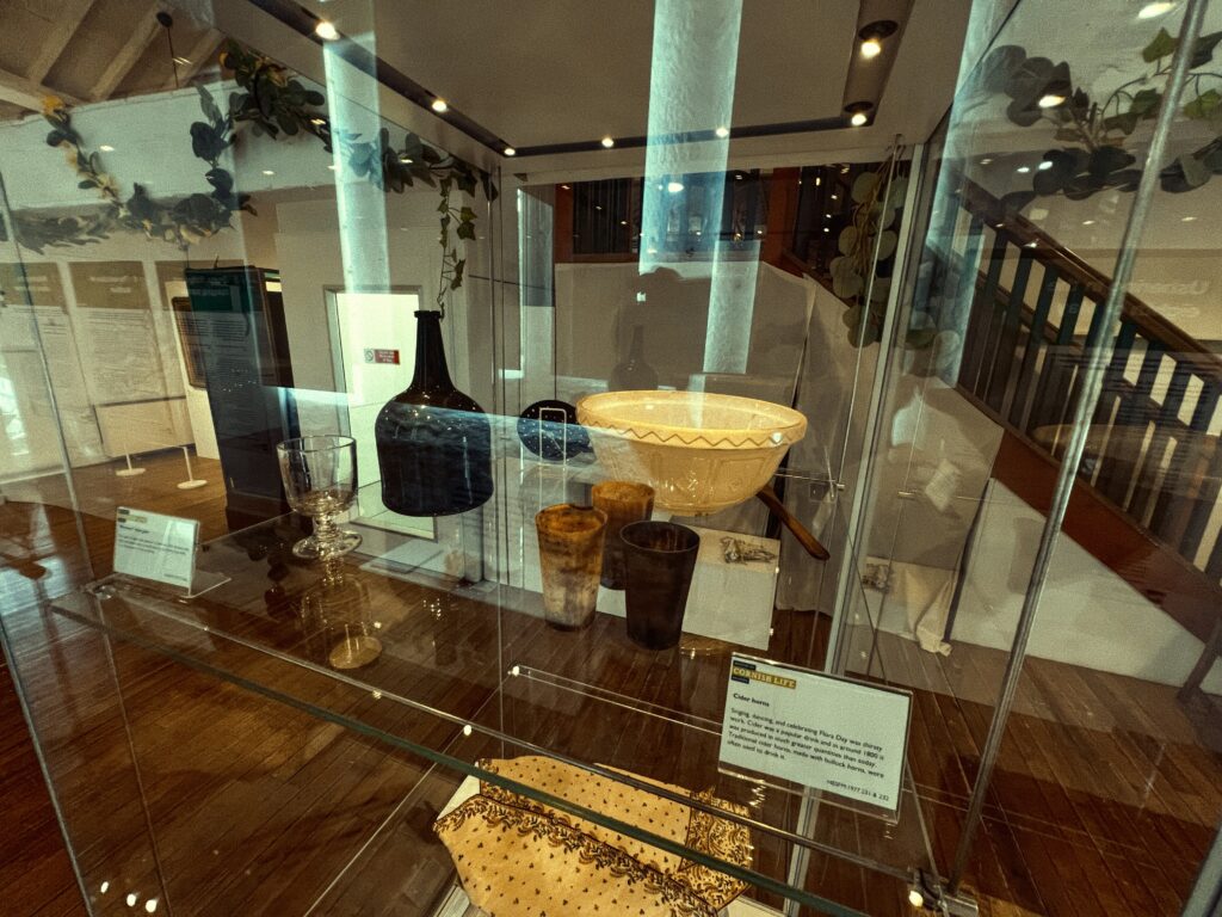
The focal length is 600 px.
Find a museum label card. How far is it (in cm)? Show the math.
Position in the image: (816, 728)
Opposite edges: (726, 700), (902, 758)
Size in pixels = √((902 - 726)² + (758 - 700)²) = 185 px
Real size ≈ 14.5 cm
Depth = focal length · real size / size in pixels = 600 · 14.5 / 185 = 47.0 cm
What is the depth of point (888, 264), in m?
0.649
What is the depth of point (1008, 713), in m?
0.523
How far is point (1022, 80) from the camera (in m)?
0.516
